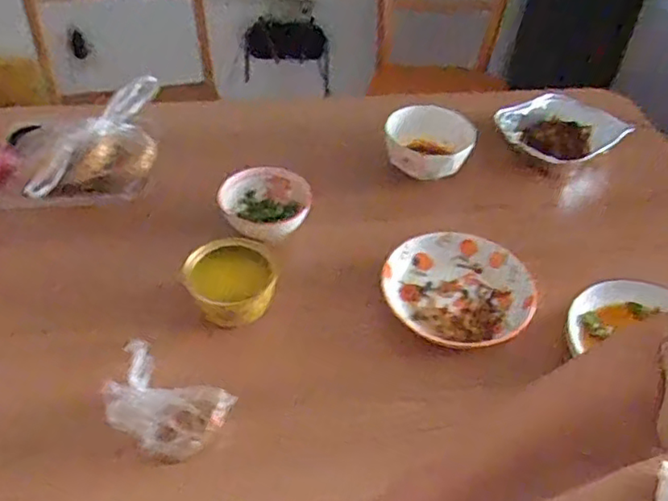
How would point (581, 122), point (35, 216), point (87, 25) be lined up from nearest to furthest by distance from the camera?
point (35, 216), point (581, 122), point (87, 25)

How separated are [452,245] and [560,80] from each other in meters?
0.856

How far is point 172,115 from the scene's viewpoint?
93.9 cm

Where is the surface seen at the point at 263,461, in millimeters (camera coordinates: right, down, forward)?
(-69, 207, 603)

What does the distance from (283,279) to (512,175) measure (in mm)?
357

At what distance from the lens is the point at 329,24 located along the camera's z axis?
62.49 inches

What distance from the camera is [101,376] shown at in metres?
0.634

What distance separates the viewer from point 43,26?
4.757 ft

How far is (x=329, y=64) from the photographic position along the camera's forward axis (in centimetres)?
172.4

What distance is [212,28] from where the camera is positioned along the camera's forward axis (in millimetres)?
1492

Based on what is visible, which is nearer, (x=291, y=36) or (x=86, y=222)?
(x=86, y=222)

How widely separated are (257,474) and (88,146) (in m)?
0.456

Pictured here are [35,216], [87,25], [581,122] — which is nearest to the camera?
[35,216]

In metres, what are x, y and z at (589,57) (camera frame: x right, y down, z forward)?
(0.539, -0.407, 1.264)

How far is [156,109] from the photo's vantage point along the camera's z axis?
0.917m

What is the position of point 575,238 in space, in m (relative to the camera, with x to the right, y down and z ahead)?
(0.336, -0.017, 0.833)

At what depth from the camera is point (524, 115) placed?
0.893 m

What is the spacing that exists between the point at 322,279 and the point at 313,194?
13.3cm

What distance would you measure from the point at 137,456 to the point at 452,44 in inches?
51.96

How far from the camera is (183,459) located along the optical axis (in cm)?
58.9

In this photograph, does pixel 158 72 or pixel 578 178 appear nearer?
pixel 578 178

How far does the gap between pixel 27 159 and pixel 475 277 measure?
1.916 feet

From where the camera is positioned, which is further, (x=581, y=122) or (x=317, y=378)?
(x=581, y=122)
